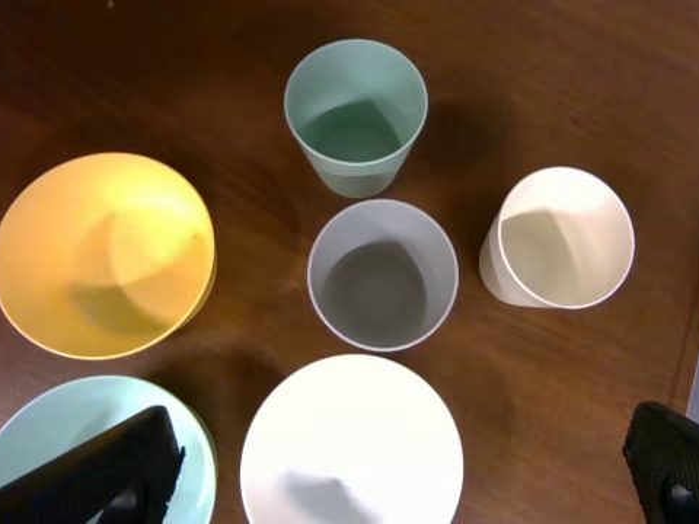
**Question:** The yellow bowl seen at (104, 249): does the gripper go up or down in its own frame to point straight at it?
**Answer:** down

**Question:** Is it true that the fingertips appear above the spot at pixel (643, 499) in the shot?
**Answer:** yes

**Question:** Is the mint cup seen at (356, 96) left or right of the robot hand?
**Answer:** left

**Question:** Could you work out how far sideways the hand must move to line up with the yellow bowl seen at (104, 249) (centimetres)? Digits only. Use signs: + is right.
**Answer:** -19.8

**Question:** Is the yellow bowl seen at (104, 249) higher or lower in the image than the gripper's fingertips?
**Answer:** higher

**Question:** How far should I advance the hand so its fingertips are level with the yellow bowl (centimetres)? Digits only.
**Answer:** 20.7

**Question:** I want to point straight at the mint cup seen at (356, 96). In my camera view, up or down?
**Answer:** up

